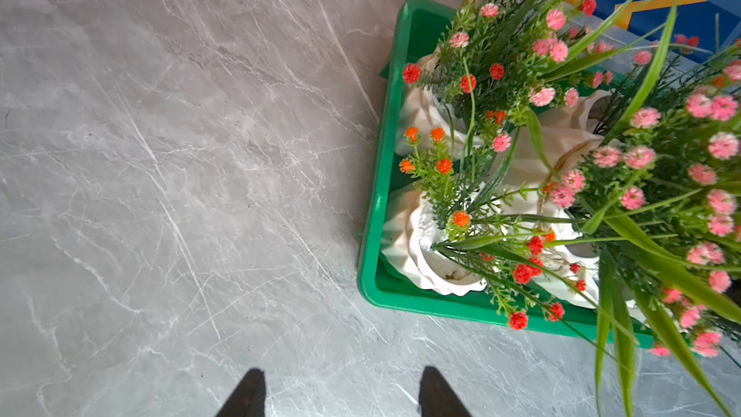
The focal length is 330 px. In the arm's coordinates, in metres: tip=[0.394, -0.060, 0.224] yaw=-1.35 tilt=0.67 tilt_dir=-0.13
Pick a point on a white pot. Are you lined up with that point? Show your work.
White pot: at (409, 232)
Spot straight below the gripper: (283, 296)
Offset right in the image ≈ 0.084 m
Offset up in the image ≈ 0.050 m
Image right, in the arm's axes = (cos(yaw), sin(yaw)) = (cos(-1.35), sin(-1.35)) = (0.219, -0.976)
Image up, in the arm's axes = (-sin(yaw), cos(yaw)) = (0.976, 0.219)
Move = offset right × image right + offset up × image up = 0.084 × (0.219, -0.976) + 0.050 × (0.976, 0.219) = (0.067, -0.071) m
Target = tip + move = (0.394, -0.060) + (0.067, -0.071) = (0.461, -0.131) m
Length of the move = √(0.067² + (-0.071)²) = 0.098 m
Lined up (within 0.02 m)? 0.098 ≥ 0.02, so no
